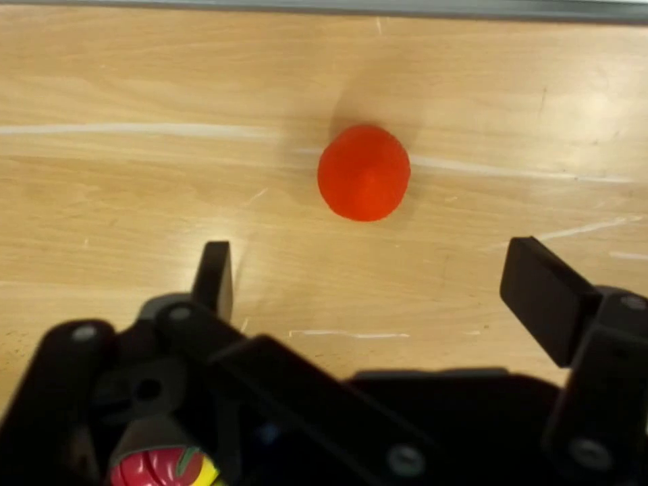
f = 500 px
Is it pixel (502, 129) or pixel (169, 314) that's closer to the camera?
Answer: pixel (169, 314)
Please give distance of pixel (12, 106) from pixel (323, 250). Use centimeters.
Answer: 18.2 cm
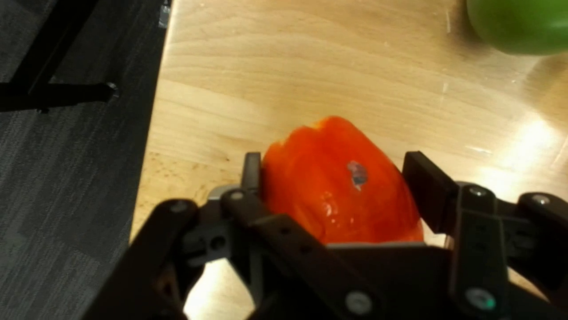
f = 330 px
Is it pixel (44, 210) or pixel (394, 13) that's closer to the camera?
Answer: pixel (394, 13)
Please give distance of pixel (388, 261) from pixel (44, 210). Use centimeters.
Answer: 116.6 cm
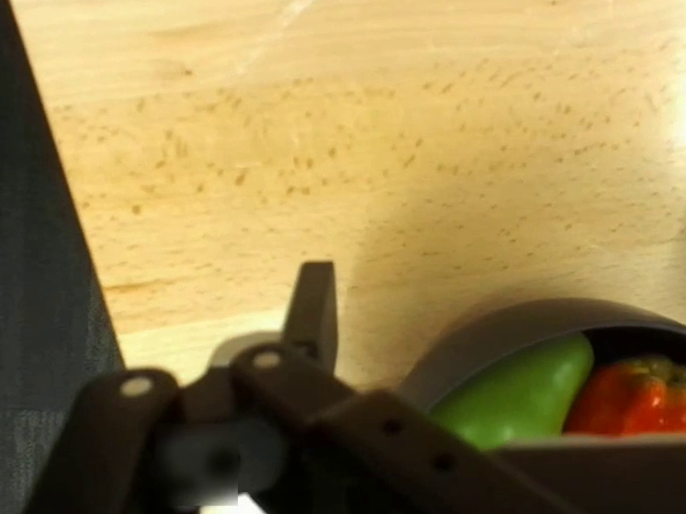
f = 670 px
Is it pixel (337, 405) or pixel (32, 250) that's closer to the camera?
Answer: pixel (337, 405)
Please give distance of pixel (32, 250) from pixel (280, 482). Use centimeters.
Answer: 100.5 cm
